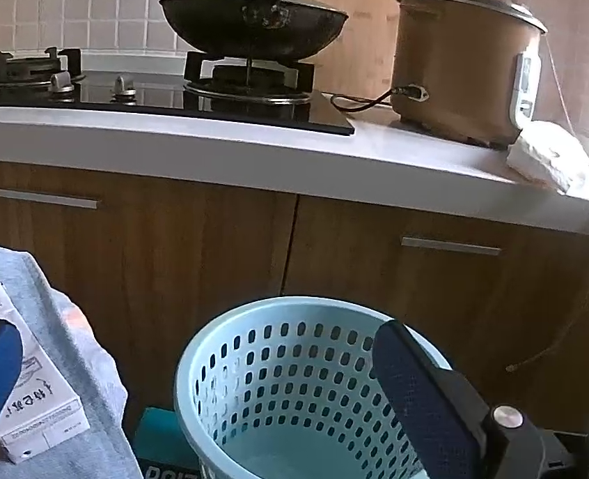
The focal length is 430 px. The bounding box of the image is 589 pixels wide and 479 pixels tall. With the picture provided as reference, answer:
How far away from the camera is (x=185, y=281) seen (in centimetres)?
52.1

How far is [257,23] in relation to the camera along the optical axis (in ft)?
1.738

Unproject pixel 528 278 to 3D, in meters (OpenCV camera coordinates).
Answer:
(0.334, 0.058, 0.539)

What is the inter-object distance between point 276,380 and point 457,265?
0.268 m

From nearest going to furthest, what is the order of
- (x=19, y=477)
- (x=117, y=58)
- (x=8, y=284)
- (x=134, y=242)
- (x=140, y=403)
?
(x=19, y=477)
(x=8, y=284)
(x=134, y=242)
(x=140, y=403)
(x=117, y=58)

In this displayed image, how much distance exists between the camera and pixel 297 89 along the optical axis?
2.338 feet

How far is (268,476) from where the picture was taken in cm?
51.2

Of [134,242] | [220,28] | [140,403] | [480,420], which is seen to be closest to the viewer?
[480,420]

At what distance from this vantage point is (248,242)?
0.498 metres

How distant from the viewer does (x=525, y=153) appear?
0.461 metres

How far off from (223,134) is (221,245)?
13.2cm

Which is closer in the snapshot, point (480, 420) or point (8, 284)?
point (480, 420)

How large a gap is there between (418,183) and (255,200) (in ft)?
0.595

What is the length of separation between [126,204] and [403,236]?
1.075ft

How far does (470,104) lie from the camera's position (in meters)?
0.601

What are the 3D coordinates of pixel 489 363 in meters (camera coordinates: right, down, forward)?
(0.314, 0.194, 0.609)

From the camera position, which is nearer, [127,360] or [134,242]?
[134,242]

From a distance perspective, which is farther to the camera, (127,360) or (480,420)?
(127,360)

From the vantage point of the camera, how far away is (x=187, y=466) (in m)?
0.520

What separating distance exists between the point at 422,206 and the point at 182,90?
0.411 m

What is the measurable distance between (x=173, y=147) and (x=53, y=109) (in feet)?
0.645

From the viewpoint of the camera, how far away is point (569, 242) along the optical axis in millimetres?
512

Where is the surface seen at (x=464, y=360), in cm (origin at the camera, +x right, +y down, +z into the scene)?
(26.6, 18.2, 60.2)
